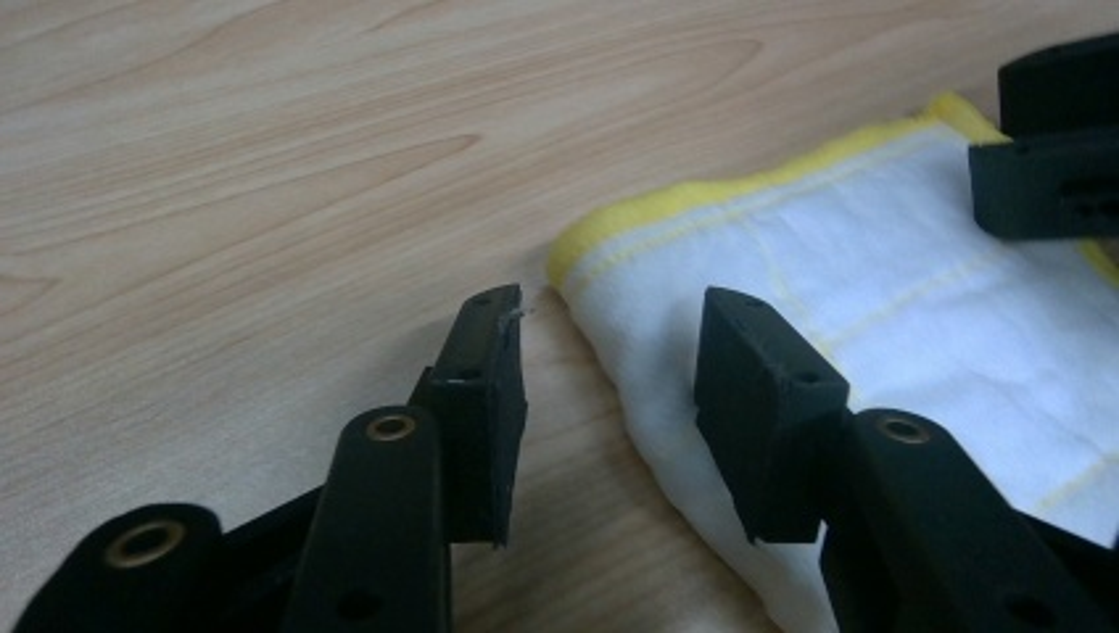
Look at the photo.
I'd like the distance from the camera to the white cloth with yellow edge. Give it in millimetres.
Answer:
Approximately 136 mm.
